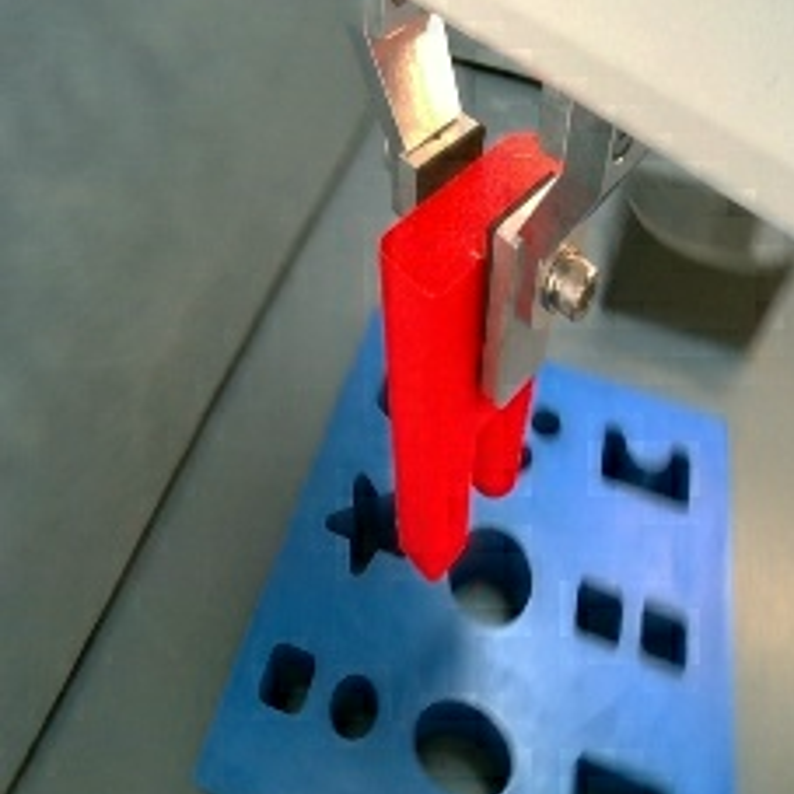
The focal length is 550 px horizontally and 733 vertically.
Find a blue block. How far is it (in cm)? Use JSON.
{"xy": [596, 722], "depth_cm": 24.9}
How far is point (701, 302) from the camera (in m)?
0.41
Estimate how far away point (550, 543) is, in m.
0.29
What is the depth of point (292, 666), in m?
0.27
